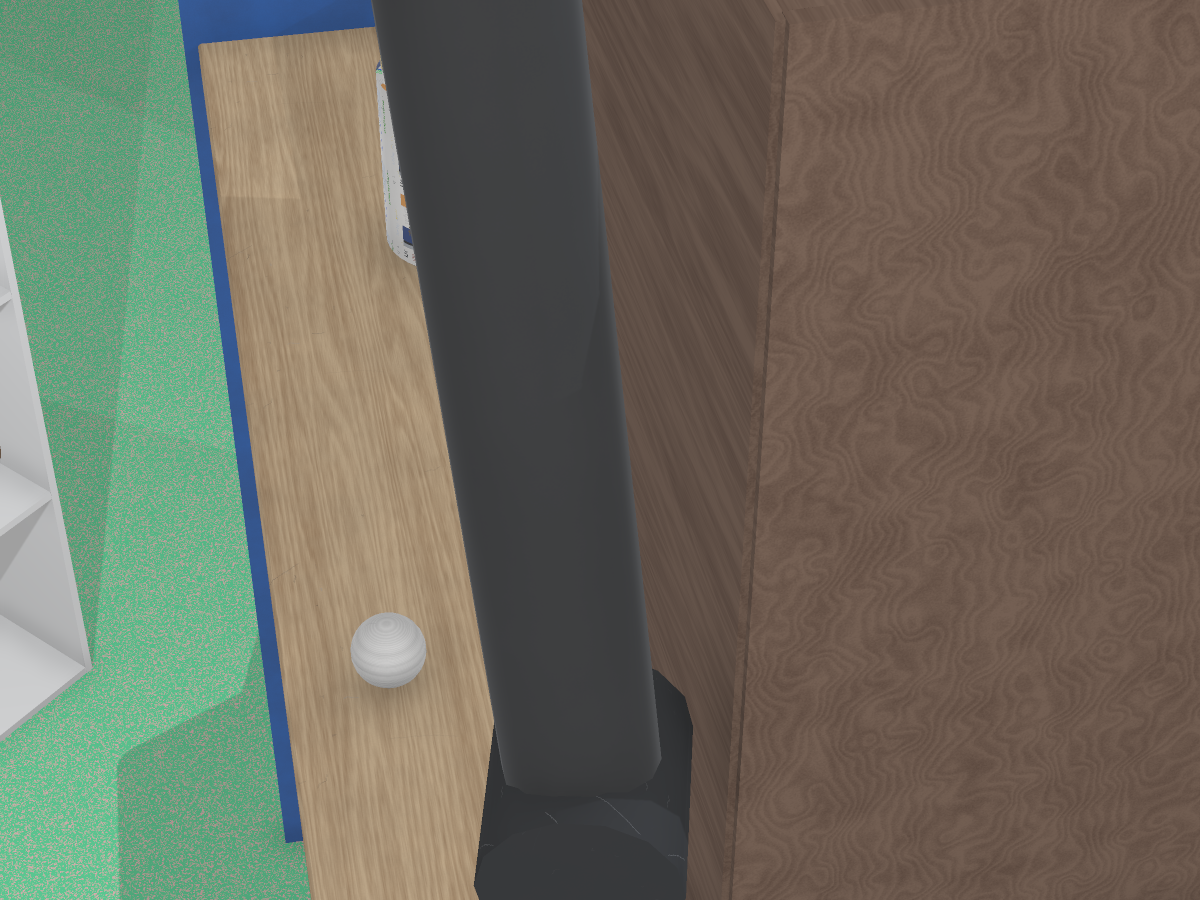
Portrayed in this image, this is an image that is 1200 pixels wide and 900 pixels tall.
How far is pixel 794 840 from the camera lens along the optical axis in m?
1.043

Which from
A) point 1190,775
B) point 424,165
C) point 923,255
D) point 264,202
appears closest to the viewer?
point 424,165

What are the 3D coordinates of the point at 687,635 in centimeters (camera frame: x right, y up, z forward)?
(3.8, -8.1, 104.7)

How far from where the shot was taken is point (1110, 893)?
1.130 metres

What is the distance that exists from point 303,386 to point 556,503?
2.139ft

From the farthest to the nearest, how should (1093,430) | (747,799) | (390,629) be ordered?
(390,629) > (747,799) > (1093,430)

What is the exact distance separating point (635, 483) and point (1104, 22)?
38.0 centimetres

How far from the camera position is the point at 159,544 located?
2662 mm

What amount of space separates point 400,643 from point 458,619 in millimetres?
69

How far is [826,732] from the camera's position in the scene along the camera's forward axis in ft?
3.282

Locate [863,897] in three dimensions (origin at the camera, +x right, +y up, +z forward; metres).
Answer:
(0.119, -0.203, 1.083)

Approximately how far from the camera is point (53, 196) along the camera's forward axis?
10.368ft

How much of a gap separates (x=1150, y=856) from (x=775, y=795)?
0.212 m

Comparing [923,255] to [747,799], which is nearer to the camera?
[923,255]

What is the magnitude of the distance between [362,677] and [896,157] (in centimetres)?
54.4

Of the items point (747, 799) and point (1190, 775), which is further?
point (1190, 775)

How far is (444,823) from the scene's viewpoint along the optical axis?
1199 mm

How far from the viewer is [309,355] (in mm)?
1477

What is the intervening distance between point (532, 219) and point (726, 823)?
1.223 ft

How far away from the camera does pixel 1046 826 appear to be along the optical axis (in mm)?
1082

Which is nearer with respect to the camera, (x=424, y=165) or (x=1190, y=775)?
(x=424, y=165)

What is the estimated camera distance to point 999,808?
106.5 cm

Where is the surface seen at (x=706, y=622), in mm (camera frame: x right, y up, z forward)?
(45, -73, 1005)
